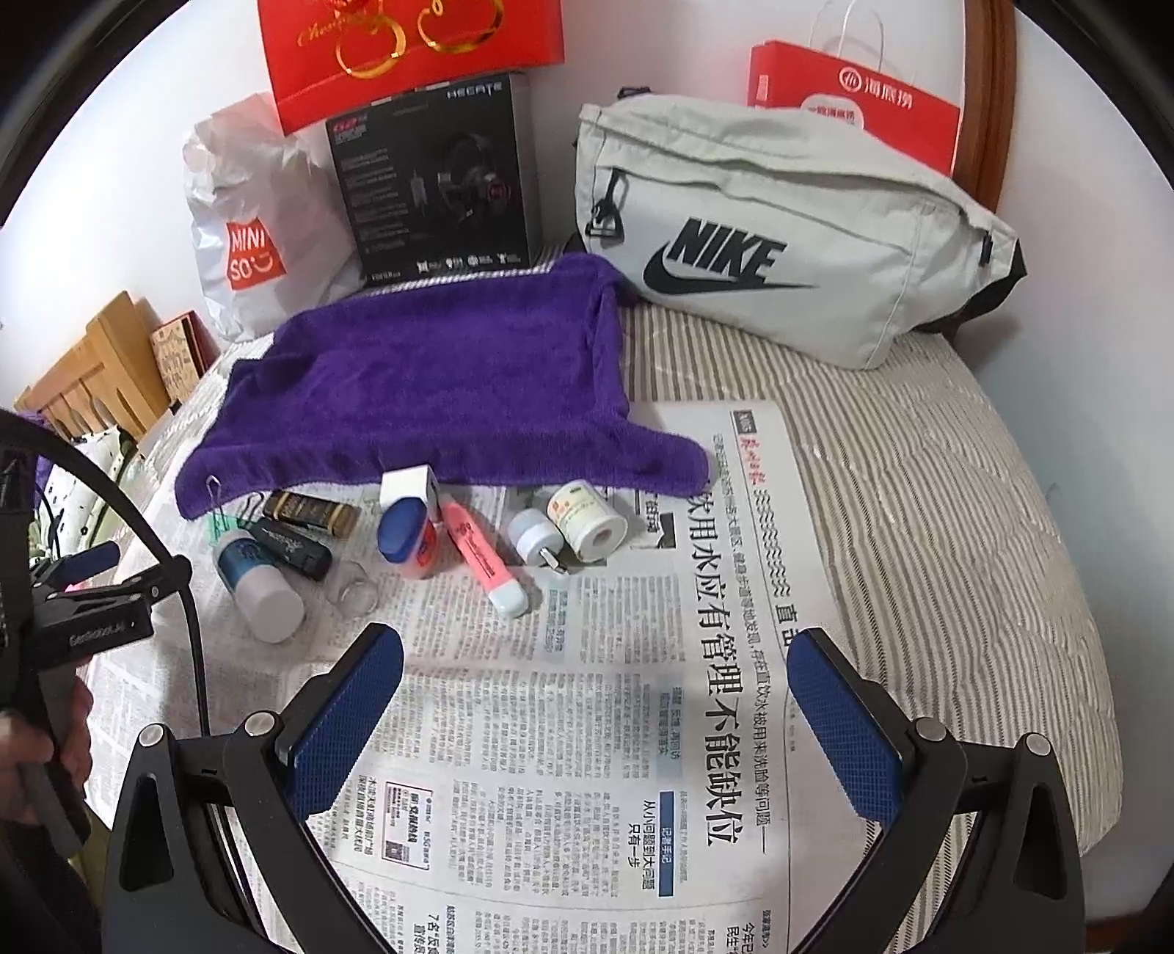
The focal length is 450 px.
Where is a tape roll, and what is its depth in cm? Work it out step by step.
Location: (585, 518)
Opposite edges: (556, 492), (614, 551)
Size in pixels = √((614 - 556)² + (551 - 492)²) = 83 px
Actual size ≈ 4.2 cm
Depth = focal length × actual size / size in pixels = 450 × 4.2 / 83 = 22.8 cm
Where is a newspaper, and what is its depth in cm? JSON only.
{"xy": [605, 770], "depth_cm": 16.4}
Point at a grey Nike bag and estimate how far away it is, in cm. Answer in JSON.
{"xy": [789, 227], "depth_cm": 27.2}
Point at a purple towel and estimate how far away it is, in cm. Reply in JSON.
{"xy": [491, 382], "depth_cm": 31.9}
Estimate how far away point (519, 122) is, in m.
0.332
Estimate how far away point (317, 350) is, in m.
0.374
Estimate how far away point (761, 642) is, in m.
0.192
